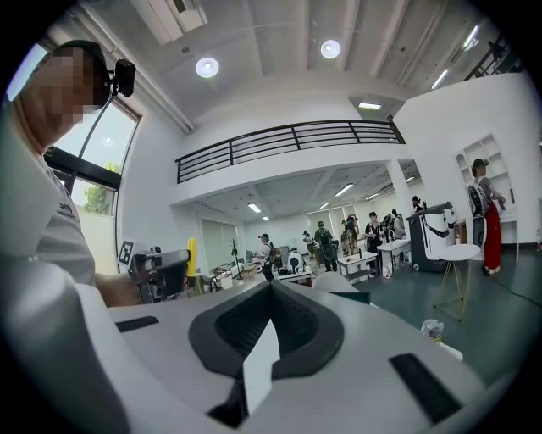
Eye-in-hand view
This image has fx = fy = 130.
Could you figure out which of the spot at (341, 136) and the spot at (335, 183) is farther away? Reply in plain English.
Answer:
The spot at (335, 183).
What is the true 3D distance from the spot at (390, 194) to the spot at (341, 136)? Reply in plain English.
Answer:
Roughly 5.08 m.
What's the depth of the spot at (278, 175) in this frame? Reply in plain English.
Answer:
It's roughly 2.34 m from the lens.
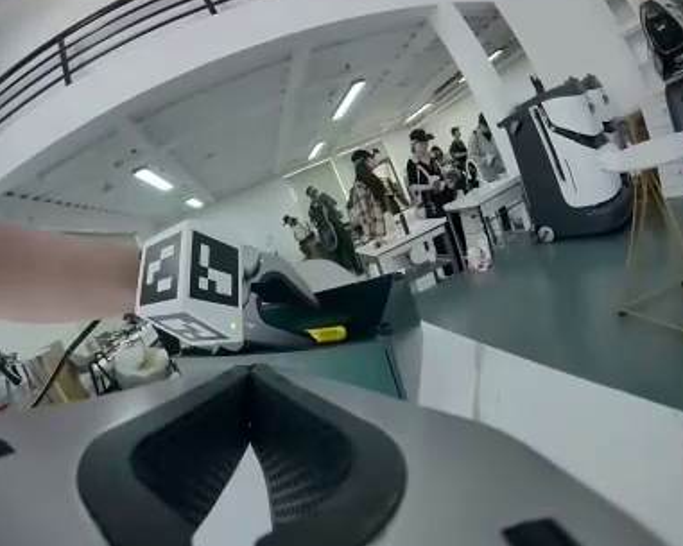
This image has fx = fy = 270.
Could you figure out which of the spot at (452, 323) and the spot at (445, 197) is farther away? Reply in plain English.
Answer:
The spot at (445, 197).
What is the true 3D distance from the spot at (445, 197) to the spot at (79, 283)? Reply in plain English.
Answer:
Roughly 3.00 m.
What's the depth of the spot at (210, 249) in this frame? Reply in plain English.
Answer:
It's roughly 0.18 m from the lens.
